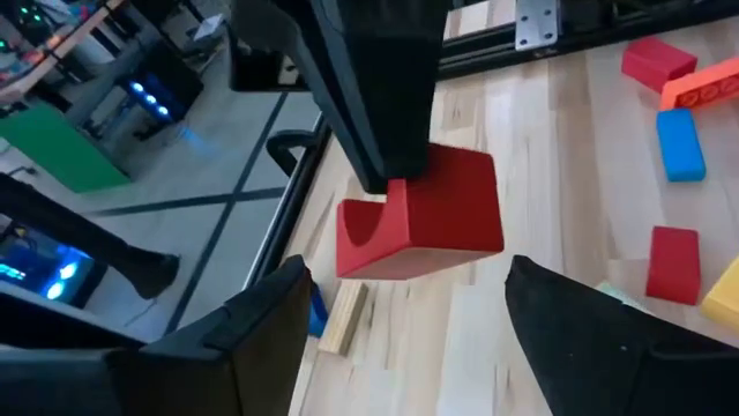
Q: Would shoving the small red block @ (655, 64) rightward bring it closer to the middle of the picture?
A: no
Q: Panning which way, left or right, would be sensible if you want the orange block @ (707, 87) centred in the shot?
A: right
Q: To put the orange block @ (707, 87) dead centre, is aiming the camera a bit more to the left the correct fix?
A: no
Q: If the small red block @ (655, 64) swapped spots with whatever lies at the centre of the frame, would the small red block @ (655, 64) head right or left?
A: left
